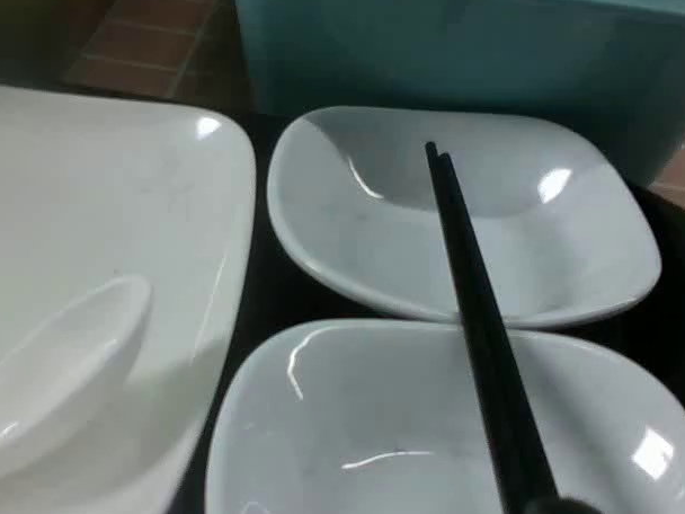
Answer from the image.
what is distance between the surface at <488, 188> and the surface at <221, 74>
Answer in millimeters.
~149 mm
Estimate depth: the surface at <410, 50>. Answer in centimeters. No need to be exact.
39 cm from the camera.
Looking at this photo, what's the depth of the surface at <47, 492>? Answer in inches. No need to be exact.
Estimated at 10 in.
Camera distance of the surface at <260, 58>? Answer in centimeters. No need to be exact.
It's roughly 40 cm from the lens.
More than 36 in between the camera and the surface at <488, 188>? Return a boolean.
False
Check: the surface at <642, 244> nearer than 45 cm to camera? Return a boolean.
True
